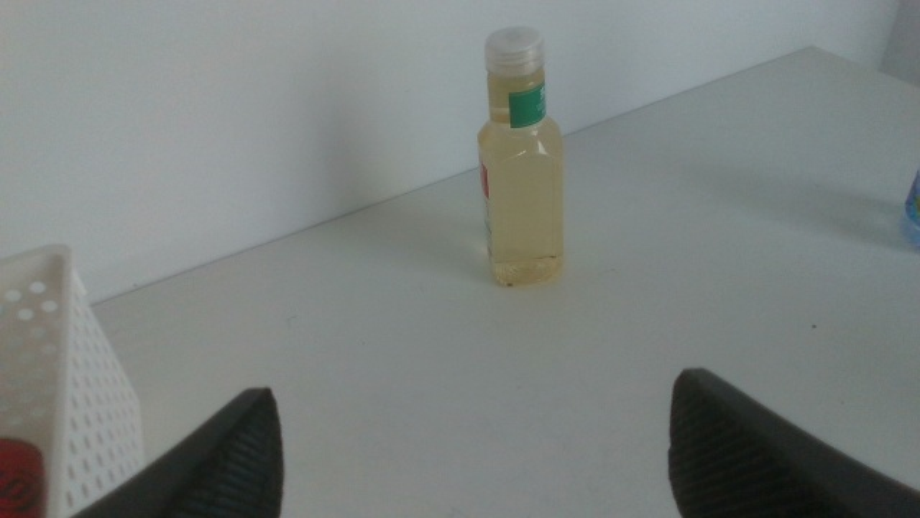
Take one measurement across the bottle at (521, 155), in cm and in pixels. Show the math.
Real span ~ 6.1 cm
Edges: (481, 159), (562, 152)
Apparent span = sqrt((562 - 481)**2 + (159 - 152)**2) = 81 px
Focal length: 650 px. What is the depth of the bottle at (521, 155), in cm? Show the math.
Distance = focal length * real span / apparent span = 650 * 6.1 / 81 = 49.0 cm
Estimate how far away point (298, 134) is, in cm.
59.3
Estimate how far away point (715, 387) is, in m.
0.106
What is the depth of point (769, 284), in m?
0.509
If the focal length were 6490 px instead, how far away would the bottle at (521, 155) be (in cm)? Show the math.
Distance = focal length * real span / apparent span = 6490 * 6.1 / 81 = 488.8 cm
